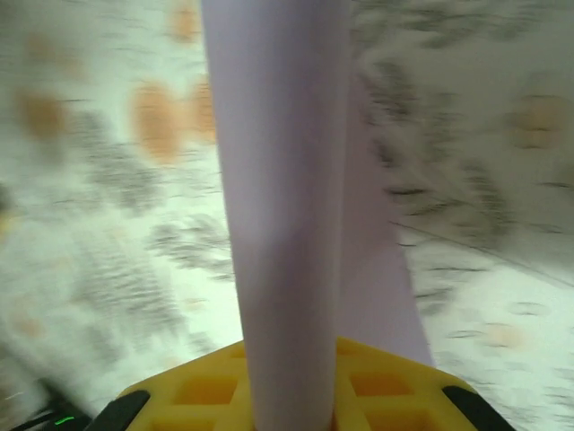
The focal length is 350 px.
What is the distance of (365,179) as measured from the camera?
0.124 m

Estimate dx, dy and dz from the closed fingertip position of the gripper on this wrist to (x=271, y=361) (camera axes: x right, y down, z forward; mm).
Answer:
(-4, -17, -48)

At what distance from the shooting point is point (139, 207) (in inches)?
8.44

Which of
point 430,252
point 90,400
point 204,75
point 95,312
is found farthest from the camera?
point 90,400

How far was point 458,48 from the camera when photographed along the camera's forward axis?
0.096m

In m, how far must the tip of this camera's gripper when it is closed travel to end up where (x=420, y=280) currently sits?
0.056

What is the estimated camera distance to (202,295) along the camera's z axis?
0.670 ft

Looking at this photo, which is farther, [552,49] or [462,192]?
[462,192]

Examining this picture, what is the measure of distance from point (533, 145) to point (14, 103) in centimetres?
34.1

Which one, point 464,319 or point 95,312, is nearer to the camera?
point 464,319

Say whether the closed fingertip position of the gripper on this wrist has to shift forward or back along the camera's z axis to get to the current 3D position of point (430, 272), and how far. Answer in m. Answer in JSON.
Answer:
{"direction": "forward", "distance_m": 0.027}

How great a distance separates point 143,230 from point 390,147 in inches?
6.54

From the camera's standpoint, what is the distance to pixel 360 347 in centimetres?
7.8

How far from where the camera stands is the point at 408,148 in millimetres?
113

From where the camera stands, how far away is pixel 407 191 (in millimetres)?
117

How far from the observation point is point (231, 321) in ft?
0.640

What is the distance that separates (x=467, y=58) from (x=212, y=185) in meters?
0.118

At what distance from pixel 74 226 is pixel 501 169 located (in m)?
0.295

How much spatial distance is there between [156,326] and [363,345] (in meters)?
0.209

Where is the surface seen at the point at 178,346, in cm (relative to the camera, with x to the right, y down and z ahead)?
(-7.6, 9.0, 23.9)

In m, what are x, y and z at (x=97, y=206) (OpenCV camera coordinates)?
(-0.136, -0.006, 0.246)

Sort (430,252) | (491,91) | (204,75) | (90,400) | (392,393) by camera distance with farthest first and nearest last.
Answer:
(90,400), (204,75), (430,252), (491,91), (392,393)

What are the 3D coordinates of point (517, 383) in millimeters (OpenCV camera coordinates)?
(76, 56, 115)

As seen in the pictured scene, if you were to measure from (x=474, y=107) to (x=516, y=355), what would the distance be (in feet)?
0.263

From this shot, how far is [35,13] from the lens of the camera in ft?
0.707

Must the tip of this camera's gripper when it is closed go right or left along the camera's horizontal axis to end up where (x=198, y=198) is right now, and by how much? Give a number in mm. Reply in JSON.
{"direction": "left", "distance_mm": 48}

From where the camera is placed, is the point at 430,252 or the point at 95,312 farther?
the point at 95,312
